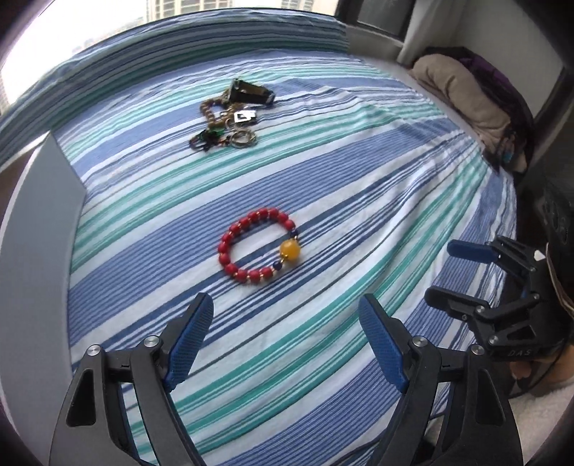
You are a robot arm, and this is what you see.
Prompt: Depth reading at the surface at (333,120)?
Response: Its depth is about 303 millimetres.

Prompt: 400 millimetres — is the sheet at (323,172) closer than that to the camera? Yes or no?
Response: yes

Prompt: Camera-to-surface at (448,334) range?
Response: It's about 172 millimetres away.

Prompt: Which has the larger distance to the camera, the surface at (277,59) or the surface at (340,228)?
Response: The surface at (277,59) is the farther one.

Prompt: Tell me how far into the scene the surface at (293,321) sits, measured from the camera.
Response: It's about 165 millimetres away.

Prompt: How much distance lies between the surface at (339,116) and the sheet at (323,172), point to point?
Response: Around 145 millimetres.

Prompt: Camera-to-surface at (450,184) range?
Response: 287 millimetres, roughly.

